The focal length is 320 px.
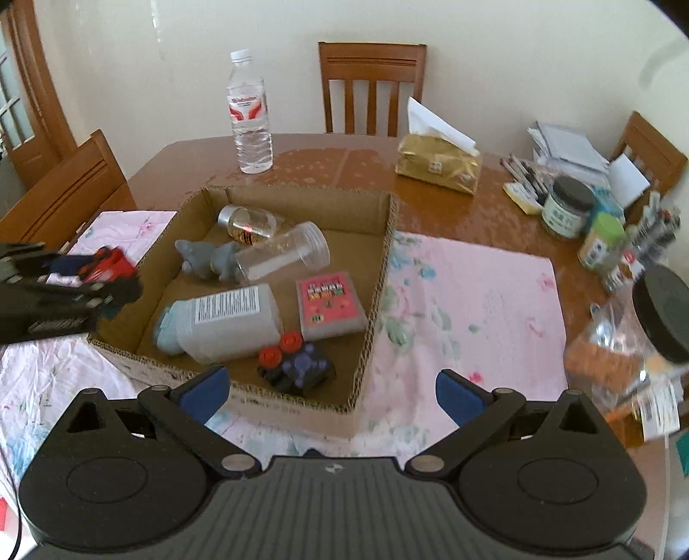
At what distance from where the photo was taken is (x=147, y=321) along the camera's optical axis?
0.31 meters

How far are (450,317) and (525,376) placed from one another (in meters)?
0.10

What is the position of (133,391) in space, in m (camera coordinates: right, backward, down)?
(-0.211, -0.277, 0.100)

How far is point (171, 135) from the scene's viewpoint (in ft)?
4.31

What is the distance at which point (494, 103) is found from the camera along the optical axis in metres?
0.95

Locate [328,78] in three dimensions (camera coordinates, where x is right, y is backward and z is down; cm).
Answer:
(-2.1, -97.1, -79.1)

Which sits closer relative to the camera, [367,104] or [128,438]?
[128,438]

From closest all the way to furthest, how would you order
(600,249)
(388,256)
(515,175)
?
1. (388,256)
2. (600,249)
3. (515,175)

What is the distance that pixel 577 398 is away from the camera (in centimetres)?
7.2

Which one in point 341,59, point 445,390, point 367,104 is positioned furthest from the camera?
point 367,104

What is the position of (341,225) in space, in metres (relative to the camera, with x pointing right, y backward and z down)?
(0.008, -0.383, -0.086)

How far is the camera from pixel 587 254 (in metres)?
0.34

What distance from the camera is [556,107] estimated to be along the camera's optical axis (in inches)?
33.94

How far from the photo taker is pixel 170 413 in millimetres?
72

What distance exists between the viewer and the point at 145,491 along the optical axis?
0.04 m

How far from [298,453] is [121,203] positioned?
0.57 meters

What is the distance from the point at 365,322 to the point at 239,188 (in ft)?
0.78

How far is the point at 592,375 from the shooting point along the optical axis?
0.23 m

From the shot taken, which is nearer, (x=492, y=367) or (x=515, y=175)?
(x=492, y=367)

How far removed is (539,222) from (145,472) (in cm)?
52.6

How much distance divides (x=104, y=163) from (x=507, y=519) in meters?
0.80

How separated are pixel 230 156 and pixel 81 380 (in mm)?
489

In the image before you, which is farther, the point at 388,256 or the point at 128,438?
the point at 388,256
